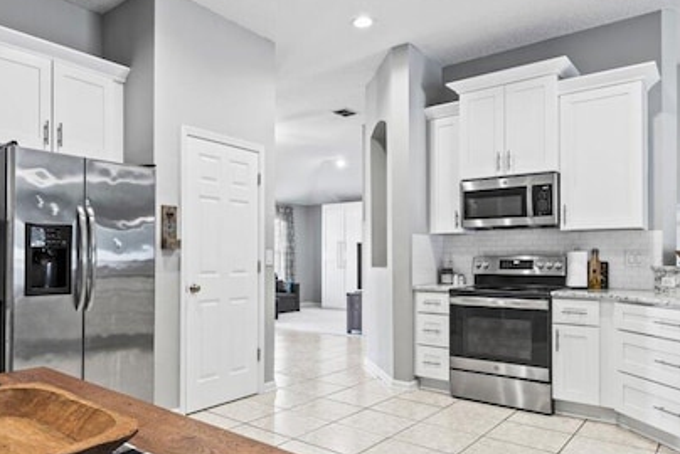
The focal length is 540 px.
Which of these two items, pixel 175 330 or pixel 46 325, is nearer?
pixel 46 325

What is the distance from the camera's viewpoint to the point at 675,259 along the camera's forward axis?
430 cm

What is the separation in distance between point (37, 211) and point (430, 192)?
132 inches

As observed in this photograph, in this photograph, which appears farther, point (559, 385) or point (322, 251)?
point (322, 251)

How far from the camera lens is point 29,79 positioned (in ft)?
10.7

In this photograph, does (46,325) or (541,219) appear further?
(541,219)

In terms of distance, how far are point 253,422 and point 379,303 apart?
197 centimetres

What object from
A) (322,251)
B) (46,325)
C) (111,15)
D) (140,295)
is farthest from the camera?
(322,251)

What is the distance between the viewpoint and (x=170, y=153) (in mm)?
3689

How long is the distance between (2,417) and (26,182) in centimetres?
216

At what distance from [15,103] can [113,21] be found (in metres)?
1.17

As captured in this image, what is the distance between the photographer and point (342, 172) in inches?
421

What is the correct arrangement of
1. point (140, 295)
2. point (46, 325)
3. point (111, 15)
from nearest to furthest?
point (46, 325)
point (140, 295)
point (111, 15)

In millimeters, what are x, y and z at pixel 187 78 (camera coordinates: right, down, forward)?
(-1127, -1091, 3878)

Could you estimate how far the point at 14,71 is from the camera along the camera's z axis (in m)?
3.19

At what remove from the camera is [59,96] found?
3.43 meters

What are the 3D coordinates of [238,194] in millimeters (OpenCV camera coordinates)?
(-828, -261, 4243)

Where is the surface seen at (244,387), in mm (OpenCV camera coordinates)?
(-774, 1298, 4195)

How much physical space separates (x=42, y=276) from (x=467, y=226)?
10.8ft

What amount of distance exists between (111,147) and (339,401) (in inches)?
104

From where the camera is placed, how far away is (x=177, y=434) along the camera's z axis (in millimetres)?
992

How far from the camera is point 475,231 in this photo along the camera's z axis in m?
4.80

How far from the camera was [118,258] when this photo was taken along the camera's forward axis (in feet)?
10.6
